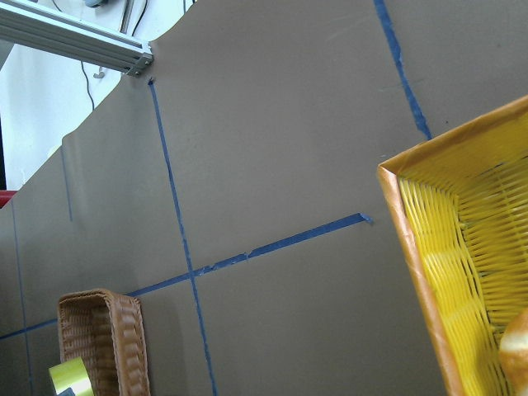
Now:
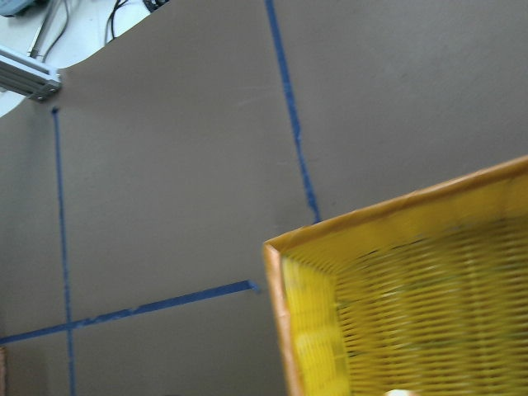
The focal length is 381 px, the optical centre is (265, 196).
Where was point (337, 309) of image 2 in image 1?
[462, 230]
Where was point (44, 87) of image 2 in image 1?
[139, 60]
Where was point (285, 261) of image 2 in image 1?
[403, 183]
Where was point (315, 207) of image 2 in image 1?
[426, 129]
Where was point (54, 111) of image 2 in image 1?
[150, 83]
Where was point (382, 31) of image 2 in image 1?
out of view
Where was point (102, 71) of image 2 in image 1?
[189, 35]
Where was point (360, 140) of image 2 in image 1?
[472, 48]
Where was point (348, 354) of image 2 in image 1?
[480, 274]
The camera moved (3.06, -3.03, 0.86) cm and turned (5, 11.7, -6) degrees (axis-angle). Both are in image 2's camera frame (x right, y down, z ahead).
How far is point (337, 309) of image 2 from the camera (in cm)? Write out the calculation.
In image 1: (462, 230)
Lens distortion: small
Corrected for the turn = (462, 230) rotated by (-5, -11.7, 6) degrees = (368, 275)
Shift in y = 275 − 309 = -34 px
Pixels from centre = 275 − 196 = 79 px
Depth = (focal length × move down − pixels from centre × move ahead) / shift = (381 × (-3.03) − 79 × 0.86) / (-34) = (-1154.43 − 67.94) / (-34) = -1222.37 / (-34) = 36.0 cm
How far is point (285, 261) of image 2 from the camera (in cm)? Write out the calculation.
In image 1: (403, 183)
Lens distortion: small
Corrected for the turn = (403, 183) rotated by (-5, -11.7, 6) degrees = (319, 226)
Shift in y = 226 − 261 = -35 px
Pixels from centre = 226 − 196 = 30 px
Depth = (focal length × move down − pixels from centre × move ahead) / shift = (381 × (-3.03) − 30 × 0.86) / (-35) = (-1154.43 − 25.8) / (-35) = -1180.23 / (-35) = 33.7 cm
